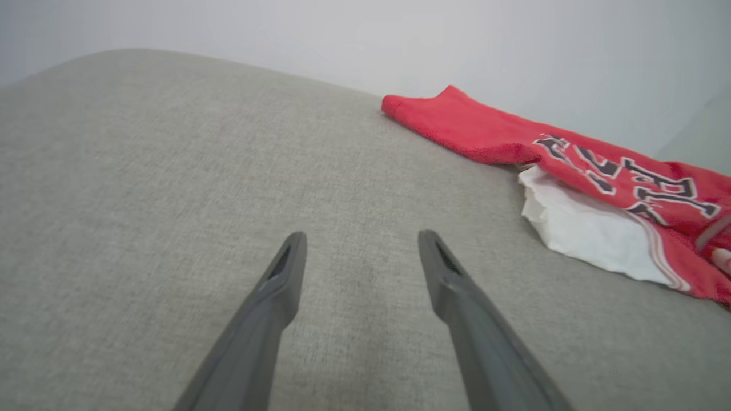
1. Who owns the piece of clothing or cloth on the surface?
The photo can't show who owns it, so I can't tell.
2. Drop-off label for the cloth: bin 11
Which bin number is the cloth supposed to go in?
The cloth should go in bin 11.
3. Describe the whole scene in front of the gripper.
Two dark gripper fingers reach over a mostly bare grey surface. A crumpled piece of red fabric with dark, white-edged lettering lies on the right, with some white material showing beneath it. A pale, plain background rises behind the surface.
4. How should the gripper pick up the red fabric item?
Pinch a loose fold of the fabric gently and lift it slowly so it doesn't snag.
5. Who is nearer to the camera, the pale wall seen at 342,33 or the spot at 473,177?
The spot at 473,177.
